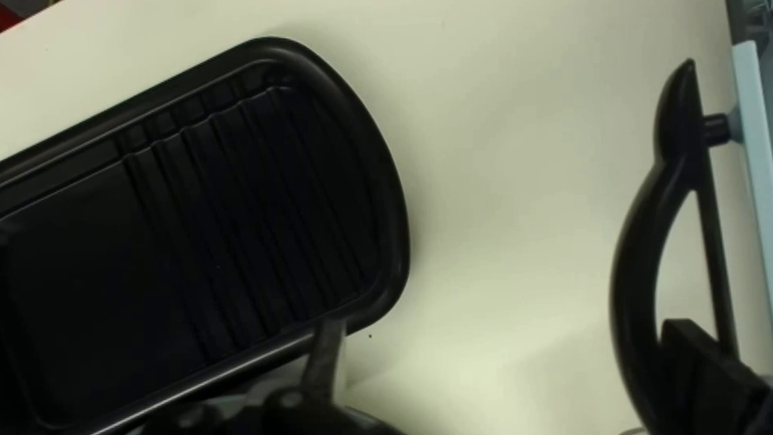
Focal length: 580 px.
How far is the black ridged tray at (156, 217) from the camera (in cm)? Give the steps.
Actual span ≈ 15.0 cm
Opposite edges: (91, 118), (214, 386)
Span in the image = √((214 - 91)² + (386 - 118)²) = 295 px
Distance from the camera = focal length · actual span / span in the image = 580 · 15.0 / 295 = 29.5 cm
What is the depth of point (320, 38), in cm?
31.9
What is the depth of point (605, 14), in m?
0.305
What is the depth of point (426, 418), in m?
0.302
